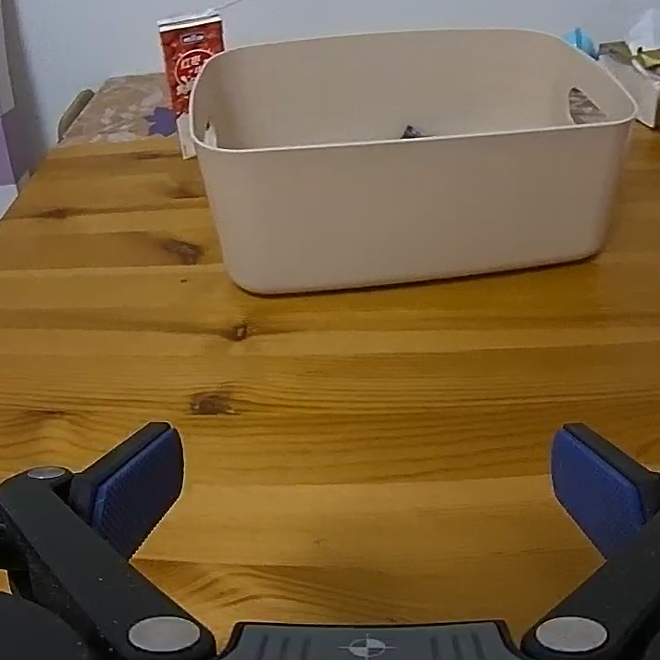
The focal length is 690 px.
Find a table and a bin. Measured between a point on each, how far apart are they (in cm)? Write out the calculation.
Table: pixel (390, 385), depth ≈ 39.8 cm
Bin: pixel (417, 181), depth ≈ 40.2 cm
Offset across the image ≈ 11.9 cm
Depth offset = 40.2 - 39.8 = 0.4 cm
Straight-line distance = √(offset across the image² + depth offset²) = √(11.9² + 0.4²) = 11.9 cm
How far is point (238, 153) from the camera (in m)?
0.38
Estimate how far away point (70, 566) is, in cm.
7.2
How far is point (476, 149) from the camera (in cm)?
39.2
